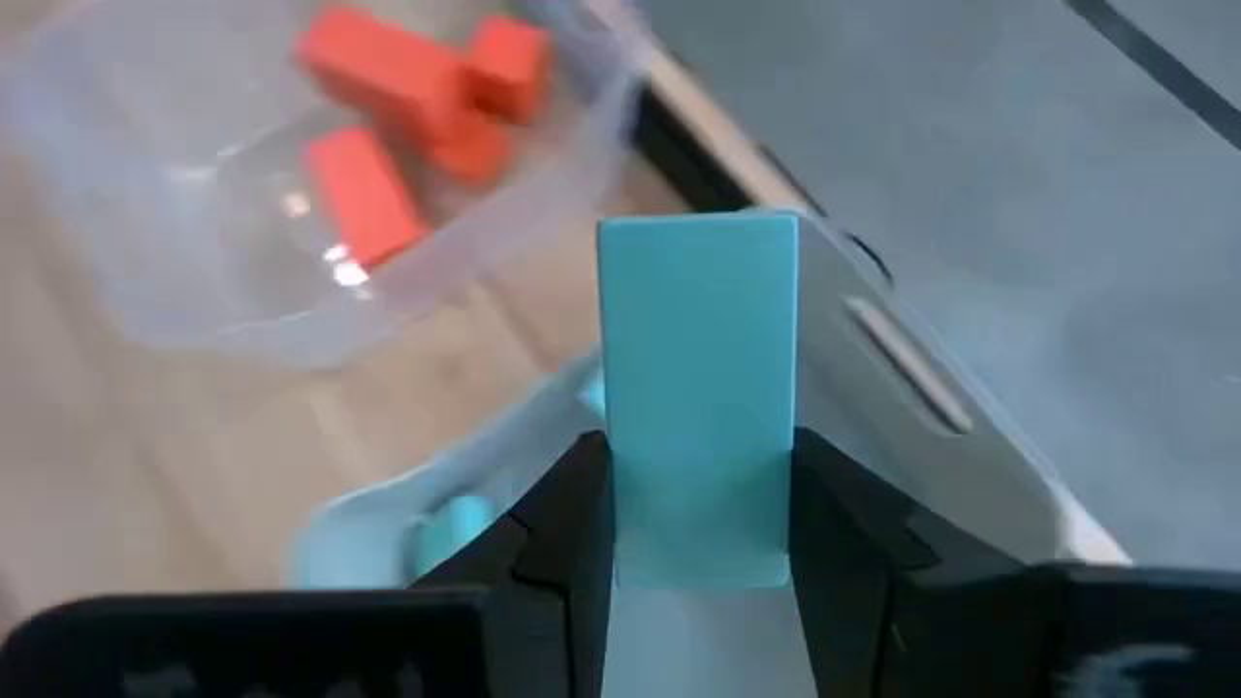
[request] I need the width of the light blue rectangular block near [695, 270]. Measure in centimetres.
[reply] ~2.8 cm.
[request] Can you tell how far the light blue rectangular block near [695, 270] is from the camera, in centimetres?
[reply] ~9.1 cm.
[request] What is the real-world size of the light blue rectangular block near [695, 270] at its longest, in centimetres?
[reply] ~5.9 cm.
